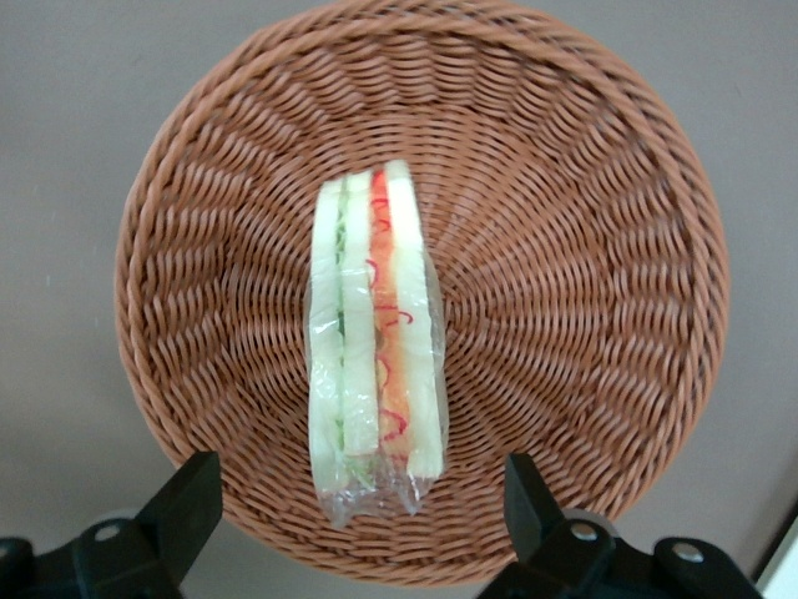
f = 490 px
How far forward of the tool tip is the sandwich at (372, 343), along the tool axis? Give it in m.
0.019
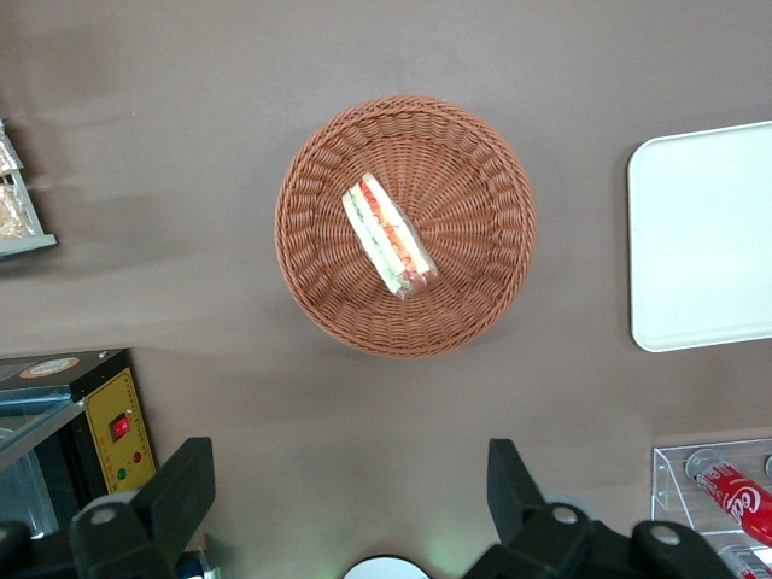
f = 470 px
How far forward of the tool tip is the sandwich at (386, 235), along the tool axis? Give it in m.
0.335
